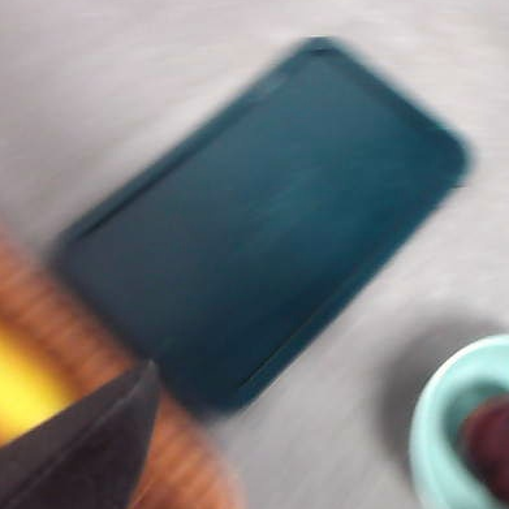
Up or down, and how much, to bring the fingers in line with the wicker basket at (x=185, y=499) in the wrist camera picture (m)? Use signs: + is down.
0.16
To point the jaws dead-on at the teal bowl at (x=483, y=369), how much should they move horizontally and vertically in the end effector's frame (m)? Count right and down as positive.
[0.09, 0.14]
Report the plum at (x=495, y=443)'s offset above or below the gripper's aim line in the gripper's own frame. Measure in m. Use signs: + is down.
0.14
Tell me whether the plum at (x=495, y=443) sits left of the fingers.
Nope.
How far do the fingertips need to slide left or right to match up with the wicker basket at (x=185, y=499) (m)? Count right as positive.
-0.08
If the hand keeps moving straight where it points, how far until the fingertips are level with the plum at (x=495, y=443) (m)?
0.15
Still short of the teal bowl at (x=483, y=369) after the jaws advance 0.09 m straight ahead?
Yep.
